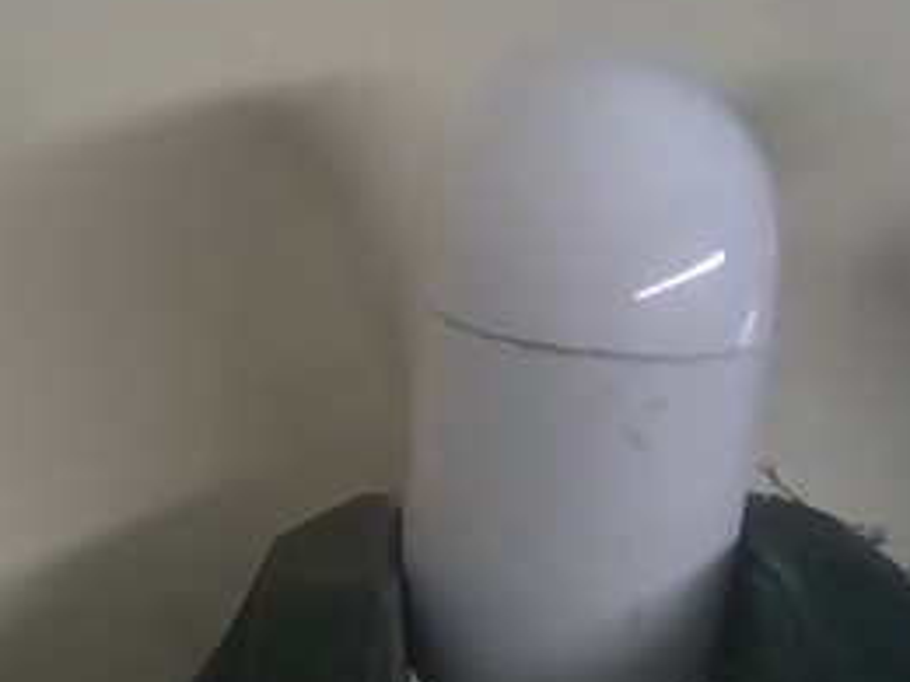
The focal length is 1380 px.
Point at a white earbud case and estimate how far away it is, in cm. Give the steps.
Position in the image: (586, 403)
Endpoints: (413, 386), (758, 443)
Size in the image = √((758 − 413)² + (443 − 386)²) = 350 px
Actual size ≈ 2.1 cm
Distance = focal length × actual size ÷ size in the image = 1380 × 2.1 ÷ 350 = 8.3 cm
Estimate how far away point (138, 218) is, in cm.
9.8
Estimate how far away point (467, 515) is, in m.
0.08
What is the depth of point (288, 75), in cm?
11.4
